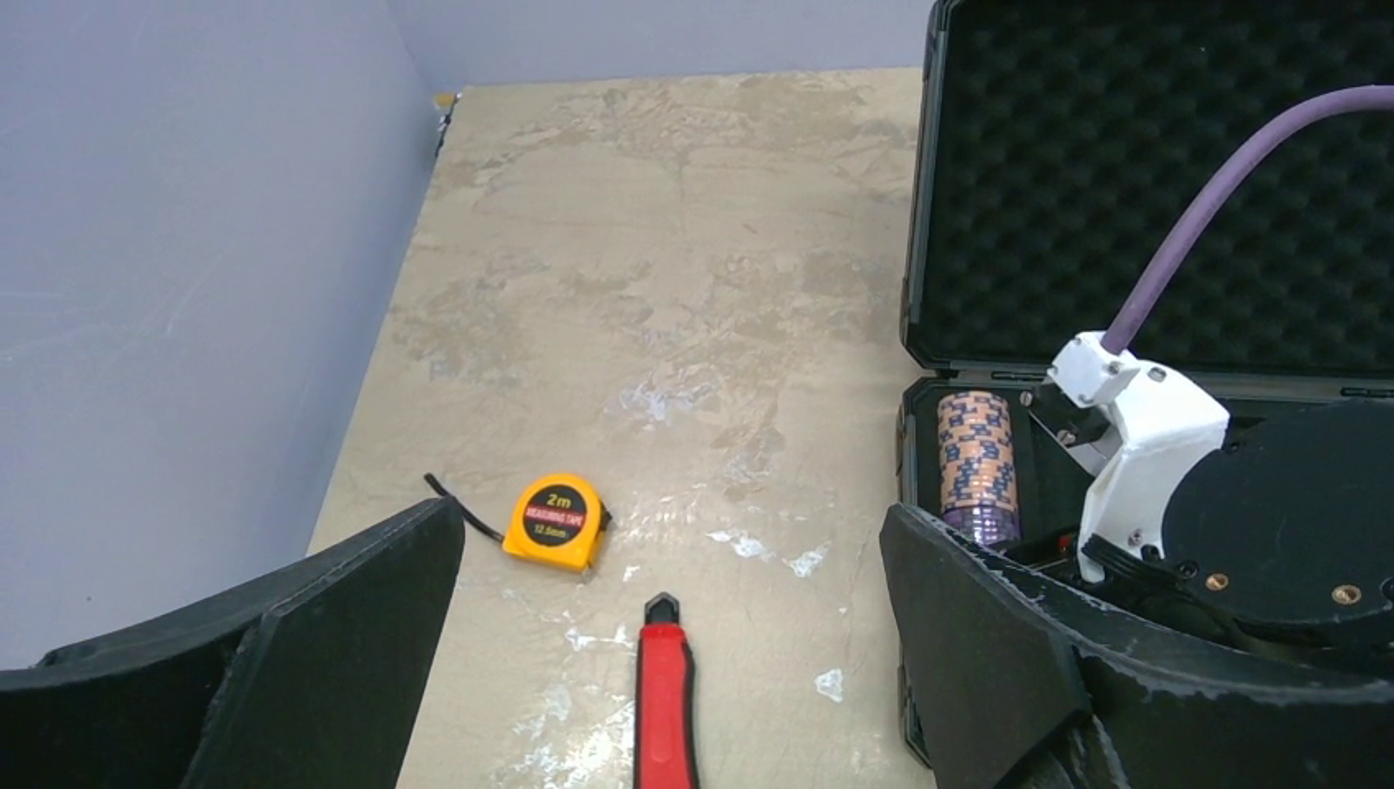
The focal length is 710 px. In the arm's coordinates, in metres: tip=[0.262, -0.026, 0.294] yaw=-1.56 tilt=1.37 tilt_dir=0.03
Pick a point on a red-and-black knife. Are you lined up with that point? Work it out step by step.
Red-and-black knife: at (660, 650)
Spot straight below the gripper: (743, 703)
Offset right in the picture ≈ -0.045 m
Offset up in the picture ≈ 0.026 m
Picture right, in the arm's axes = (cos(yaw), sin(yaw)) = (cos(-1.56), sin(-1.56)) = (0.011, -1.000)
Picture up, in the arm's axes = (-sin(yaw), cos(yaw)) = (1.000, 0.011)
Move = offset right · picture right + offset up · picture up = -0.045 · (0.011, -1.000) + 0.026 · (1.000, 0.011) = (0.026, 0.045) m
Goal = tip + move = (0.262, -0.026) + (0.026, 0.045) = (0.288, 0.019) m
Length of the move = √(0.026² + 0.045²) = 0.052 m
Lined up (within 0.02 m)? 0.052 ≥ 0.02, so no
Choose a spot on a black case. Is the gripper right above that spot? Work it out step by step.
Black case: at (1095, 97)
Spot straight below the gripper: (743, 703)
Offset right in the picture ≈ 0.208 m
Offset up in the picture ≈ 0.281 m
Picture right, in the arm's axes = (cos(yaw), sin(yaw)) = (cos(-1.56), sin(-1.56)) = (0.011, -1.000)
Picture up, in the arm's axes = (-sin(yaw), cos(yaw)) = (1.000, 0.011)
Move = offset right · picture right + offset up · picture up = 0.208 · (0.011, -1.000) + 0.281 · (1.000, 0.011) = (0.283, -0.205) m
Goal = tip + move = (0.262, -0.026) + (0.283, -0.205) = (0.545, -0.231) m
Length of the move = √(0.283² + (-0.205)²) = 0.349 m
Lined up (within 0.02 m)? 0.349 ≥ 0.02, so no
